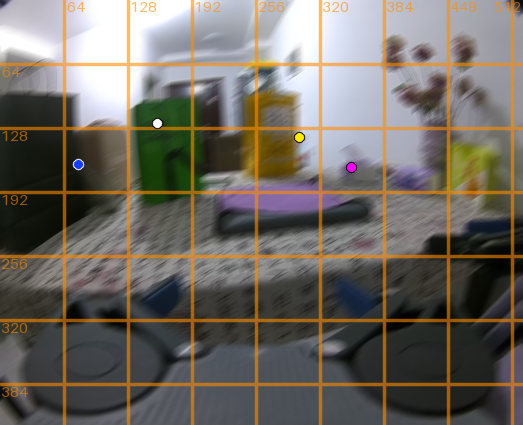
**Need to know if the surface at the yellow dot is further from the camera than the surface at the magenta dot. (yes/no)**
yes

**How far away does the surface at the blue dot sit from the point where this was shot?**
0.491m

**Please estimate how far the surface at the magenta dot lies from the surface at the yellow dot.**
1.979m

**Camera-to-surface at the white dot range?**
0.552m

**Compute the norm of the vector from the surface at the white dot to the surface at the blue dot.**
0.237m

